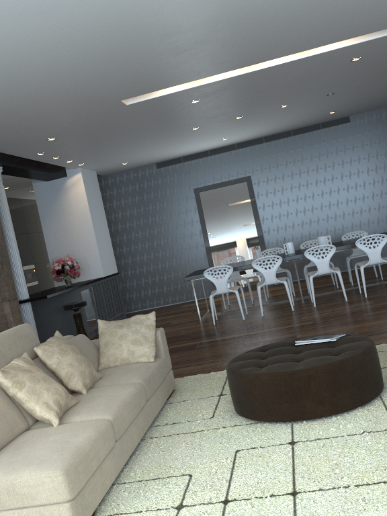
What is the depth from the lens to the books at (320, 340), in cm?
438.0
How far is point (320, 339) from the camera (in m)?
4.378
